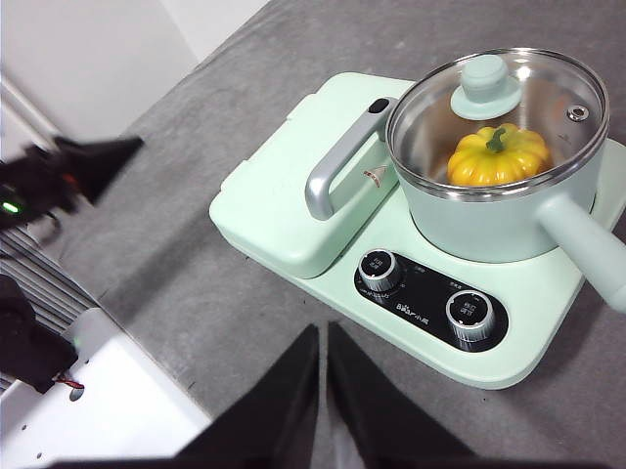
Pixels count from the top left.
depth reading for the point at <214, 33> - 136.4 cm
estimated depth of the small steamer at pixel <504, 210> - 30.5 cm
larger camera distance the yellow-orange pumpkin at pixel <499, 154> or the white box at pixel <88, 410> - the white box
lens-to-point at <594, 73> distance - 32.0 cm
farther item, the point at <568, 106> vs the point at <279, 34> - the point at <279, 34>
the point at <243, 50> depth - 88.9 cm
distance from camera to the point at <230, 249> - 55.6 cm
